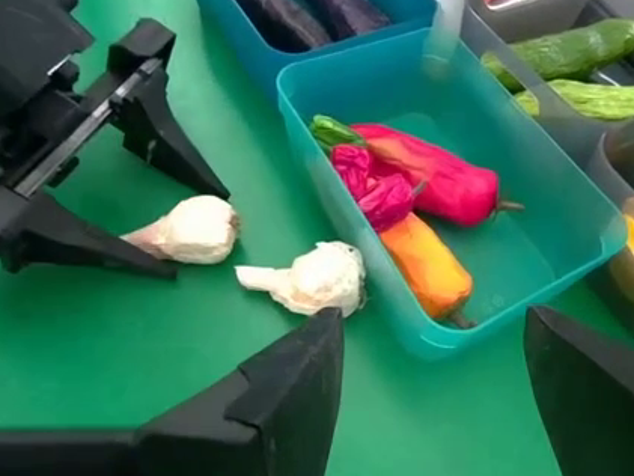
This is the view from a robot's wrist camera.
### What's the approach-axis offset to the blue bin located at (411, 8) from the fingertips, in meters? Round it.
0.29 meters ahead.

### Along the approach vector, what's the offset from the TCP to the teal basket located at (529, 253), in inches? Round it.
It's 8 inches.

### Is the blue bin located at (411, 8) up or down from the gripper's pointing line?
Shift up.

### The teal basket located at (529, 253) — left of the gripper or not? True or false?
false

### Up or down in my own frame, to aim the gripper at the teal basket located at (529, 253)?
The gripper should go down.

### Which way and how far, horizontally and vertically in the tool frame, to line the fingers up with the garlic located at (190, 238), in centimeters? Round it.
Go 12 centimeters to the left and 3 centimeters down.

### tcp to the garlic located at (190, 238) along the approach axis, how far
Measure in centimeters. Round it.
I'd say 15 centimeters.

